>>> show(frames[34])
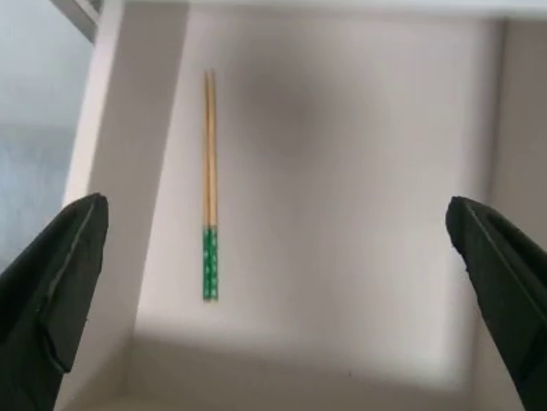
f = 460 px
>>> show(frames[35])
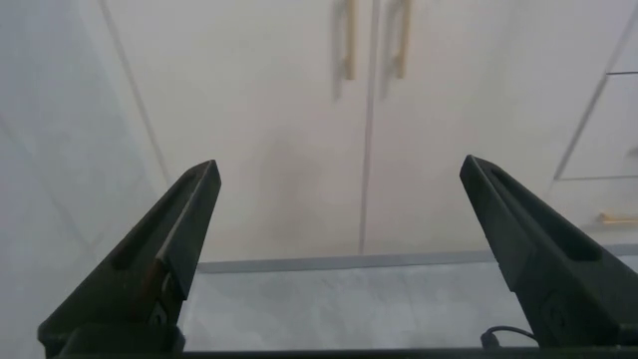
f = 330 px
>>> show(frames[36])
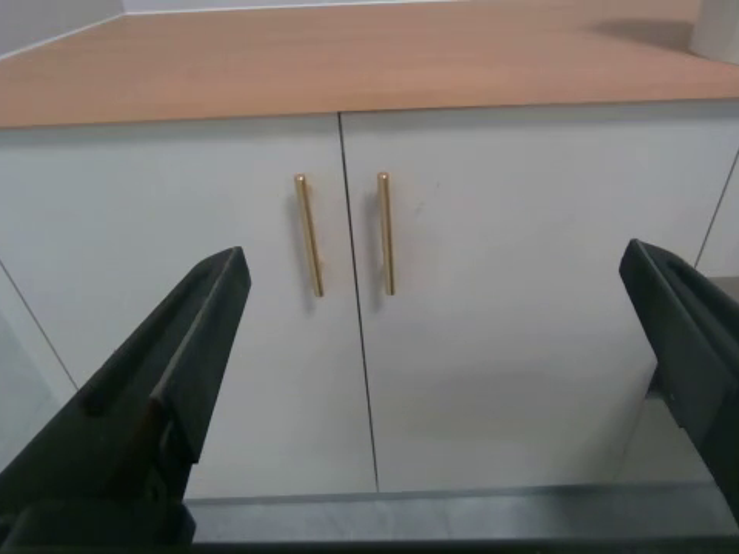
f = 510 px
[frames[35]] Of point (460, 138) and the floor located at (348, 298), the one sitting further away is the floor located at (348, 298).
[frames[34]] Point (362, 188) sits 0.46 m from the camera.
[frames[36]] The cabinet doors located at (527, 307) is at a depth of 0.61 m.
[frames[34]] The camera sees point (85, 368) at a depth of 0.37 m.
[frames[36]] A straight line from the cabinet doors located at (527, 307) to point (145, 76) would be 0.51 m long.
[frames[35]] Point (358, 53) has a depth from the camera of 0.53 m.
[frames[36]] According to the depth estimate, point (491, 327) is 0.63 m from the camera.
